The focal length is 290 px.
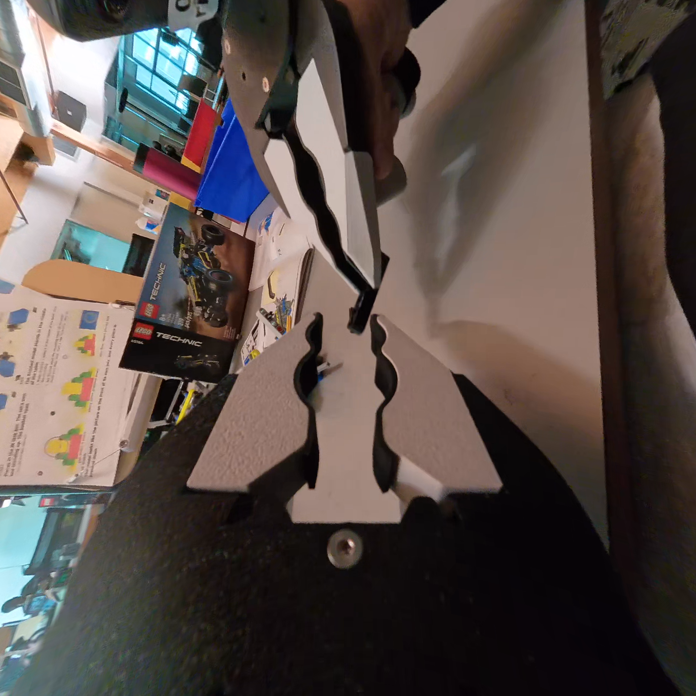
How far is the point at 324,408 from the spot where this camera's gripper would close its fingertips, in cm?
11.7

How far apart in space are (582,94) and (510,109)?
0.04m

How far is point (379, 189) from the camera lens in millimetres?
162

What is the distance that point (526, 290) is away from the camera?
141 mm

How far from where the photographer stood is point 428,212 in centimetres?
20.7

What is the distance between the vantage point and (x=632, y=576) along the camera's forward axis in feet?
0.31

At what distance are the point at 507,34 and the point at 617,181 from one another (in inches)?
5.71

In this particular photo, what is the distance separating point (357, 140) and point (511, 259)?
0.313 ft

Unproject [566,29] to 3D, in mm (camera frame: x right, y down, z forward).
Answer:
(118, -172, 158)

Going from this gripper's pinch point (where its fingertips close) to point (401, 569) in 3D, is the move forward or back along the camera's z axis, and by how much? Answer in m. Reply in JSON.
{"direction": "back", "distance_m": 0.105}

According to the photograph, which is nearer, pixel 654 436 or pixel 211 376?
pixel 654 436

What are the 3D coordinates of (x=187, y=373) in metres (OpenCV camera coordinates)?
(-0.236, 0.037, 0.428)

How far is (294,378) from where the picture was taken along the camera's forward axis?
0.308ft

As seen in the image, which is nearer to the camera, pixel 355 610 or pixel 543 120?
pixel 355 610

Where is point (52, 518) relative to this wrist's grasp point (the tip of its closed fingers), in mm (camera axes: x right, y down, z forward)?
(-1886, 1104, 1708)

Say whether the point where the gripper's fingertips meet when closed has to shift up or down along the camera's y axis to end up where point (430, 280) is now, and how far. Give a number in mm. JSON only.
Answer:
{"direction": "up", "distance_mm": 30}

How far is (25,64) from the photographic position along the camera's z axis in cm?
336.9

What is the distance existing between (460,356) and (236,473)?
0.13 meters

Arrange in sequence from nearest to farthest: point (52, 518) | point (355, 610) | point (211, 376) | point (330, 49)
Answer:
point (355, 610)
point (330, 49)
point (211, 376)
point (52, 518)

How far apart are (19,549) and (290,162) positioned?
6093 mm

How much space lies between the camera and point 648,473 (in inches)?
3.85

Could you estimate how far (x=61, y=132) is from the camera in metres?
4.83

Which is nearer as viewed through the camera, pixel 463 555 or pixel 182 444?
pixel 463 555

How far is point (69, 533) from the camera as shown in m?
1.81

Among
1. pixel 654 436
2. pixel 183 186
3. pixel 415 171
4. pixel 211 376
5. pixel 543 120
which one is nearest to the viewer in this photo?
pixel 654 436

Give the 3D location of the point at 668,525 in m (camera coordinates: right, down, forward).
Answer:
(0.101, 0.056, 0.092)

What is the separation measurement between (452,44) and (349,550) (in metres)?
0.34
